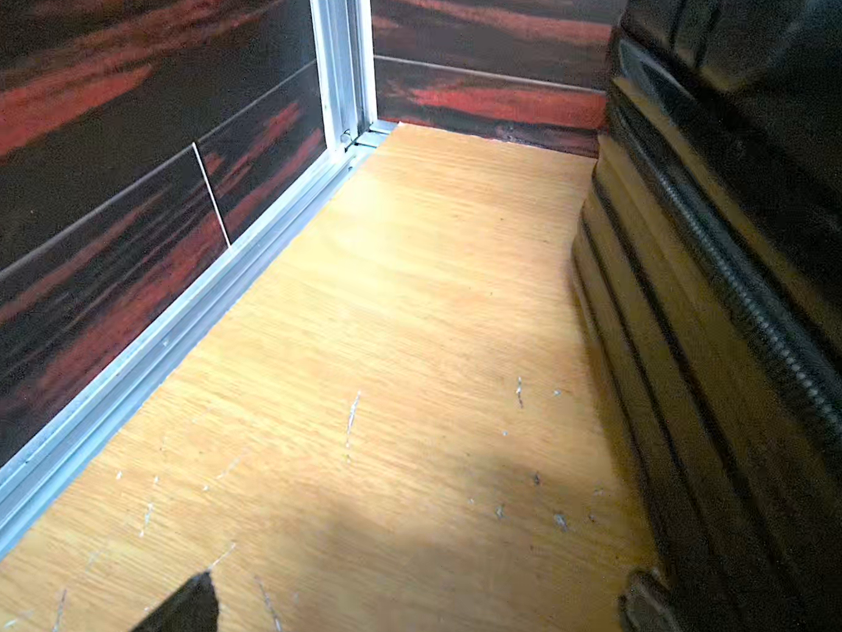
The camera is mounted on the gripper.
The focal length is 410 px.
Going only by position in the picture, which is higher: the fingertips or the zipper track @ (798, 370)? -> The zipper track @ (798, 370).
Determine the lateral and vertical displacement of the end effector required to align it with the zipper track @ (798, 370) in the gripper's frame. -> 3.2 inches right; 1.9 inches up.
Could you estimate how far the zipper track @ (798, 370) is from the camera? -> 3.3 inches.
